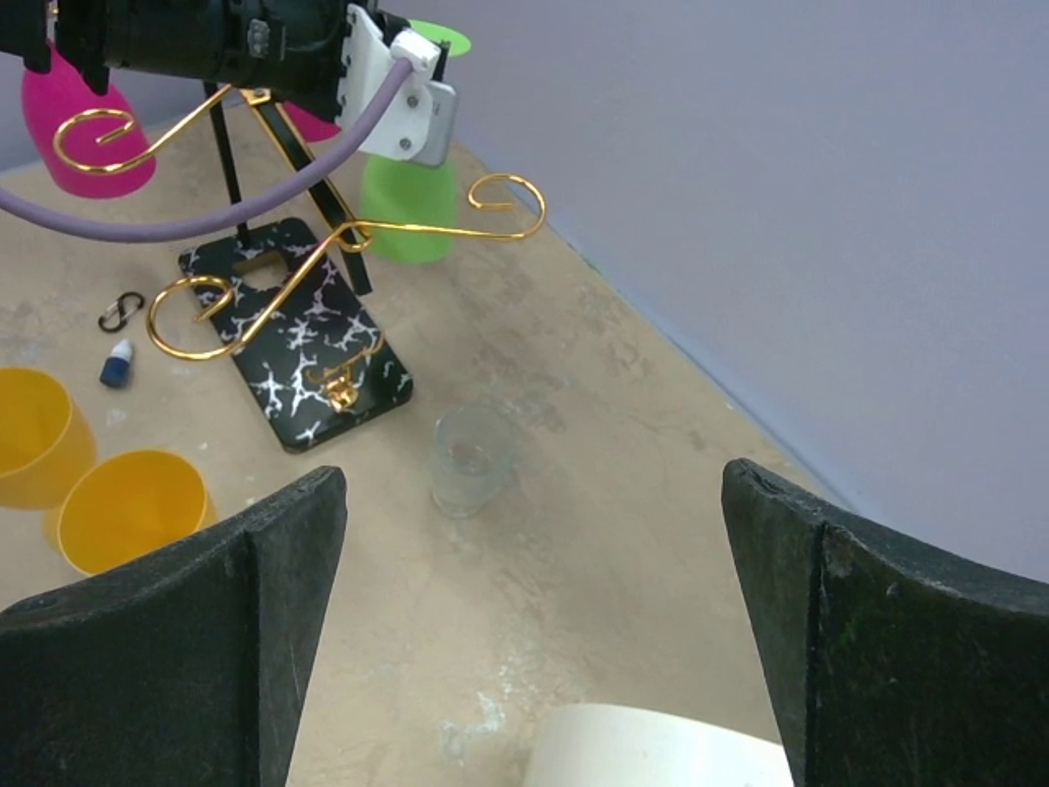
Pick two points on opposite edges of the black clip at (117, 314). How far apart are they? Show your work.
Physical size ≈ 5.1 cm
Edges: (102, 330), (139, 293)
Apparent size = √((139 − 102)² + (330 − 293)²) = 52 px
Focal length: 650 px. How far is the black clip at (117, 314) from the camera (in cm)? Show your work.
Depth = focal length × physical size ÷ apparent size = 650 × 5.1 ÷ 52 = 63.7 cm
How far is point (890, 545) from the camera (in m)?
0.092
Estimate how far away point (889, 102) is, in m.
0.494
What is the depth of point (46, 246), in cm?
66.2
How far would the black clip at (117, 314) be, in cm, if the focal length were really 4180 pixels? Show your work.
Depth = focal length × physical size ÷ apparent size = 4180 × 5.1 ÷ 52 = 410.0 cm
